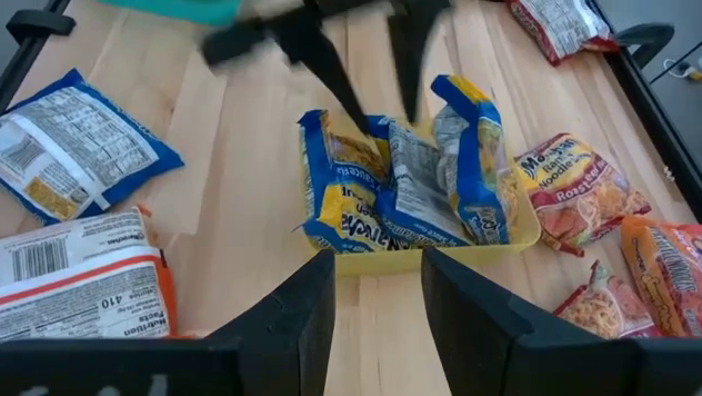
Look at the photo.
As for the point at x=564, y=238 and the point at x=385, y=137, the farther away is the point at x=564, y=238.
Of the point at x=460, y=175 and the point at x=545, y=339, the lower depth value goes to the point at x=545, y=339.
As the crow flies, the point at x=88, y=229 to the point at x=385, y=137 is 9.1 inches.
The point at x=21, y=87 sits 14.0 inches from the camera.
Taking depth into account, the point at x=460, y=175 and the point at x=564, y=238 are 6.4 inches apart.
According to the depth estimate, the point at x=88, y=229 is 10.0 inches from the camera.
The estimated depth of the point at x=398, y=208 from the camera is 9.8 inches.
